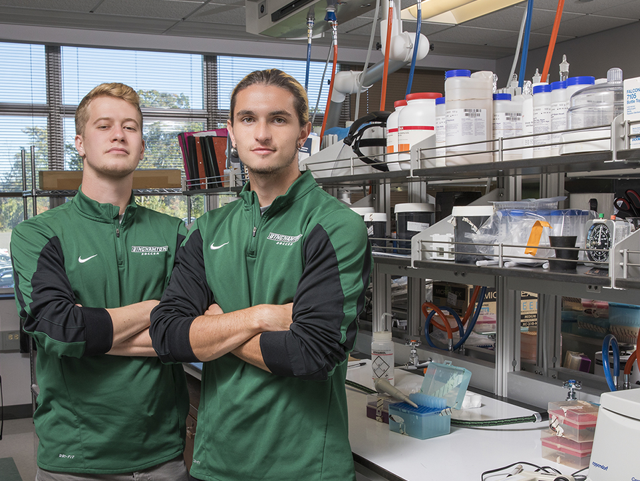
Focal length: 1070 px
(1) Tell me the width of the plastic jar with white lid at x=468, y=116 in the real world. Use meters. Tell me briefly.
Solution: Looks like 0.09 m.
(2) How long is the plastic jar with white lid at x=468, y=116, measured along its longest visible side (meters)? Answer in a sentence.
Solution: It's about 0.18 m long.
